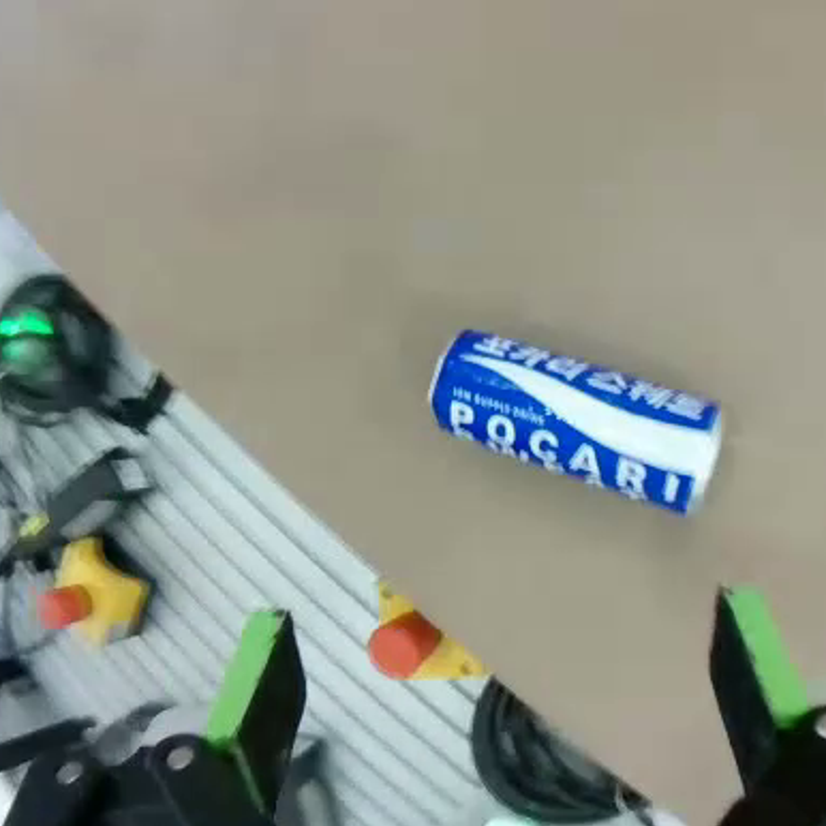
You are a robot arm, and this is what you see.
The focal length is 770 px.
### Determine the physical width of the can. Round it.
It's about 5 cm across.

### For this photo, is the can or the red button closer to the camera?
Closer: the can

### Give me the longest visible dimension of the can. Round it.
Roughly 14 cm.

